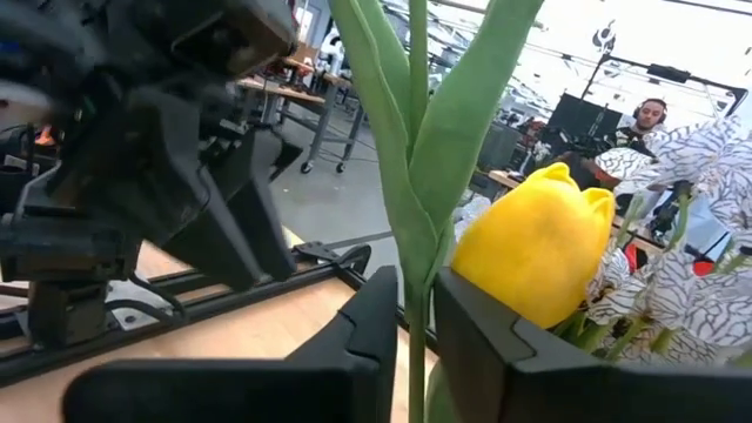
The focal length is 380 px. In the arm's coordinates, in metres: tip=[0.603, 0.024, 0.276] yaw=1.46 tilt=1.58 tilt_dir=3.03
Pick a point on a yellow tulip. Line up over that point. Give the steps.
Yellow tulip: at (535, 240)
Spot straight below the gripper: (413, 277)
Error right in the image ≈ 0.028 m
Error up in the image ≈ -0.001 m
Image right, in the arm's axes = (cos(yaw), sin(yaw)) = (cos(1.46), sin(1.46)) = (0.111, 0.994)
Image up, in the arm's axes = (-sin(yaw), cos(yaw)) = (-0.994, 0.111)
Move = error right × image right + error up × image up = 0.028 × (0.111, 0.994) + (-0.001) × (-0.994, 0.111) = (0.004, 0.028) m
New position = tip + move = (0.603, 0.024) + (0.004, 0.028) = (0.607, 0.052) m
Length of the move = √(0.004² + 0.028²) = 0.028 m
Lined up before moving (within 0.02 m)? 0.028 ≥ 0.02, so no
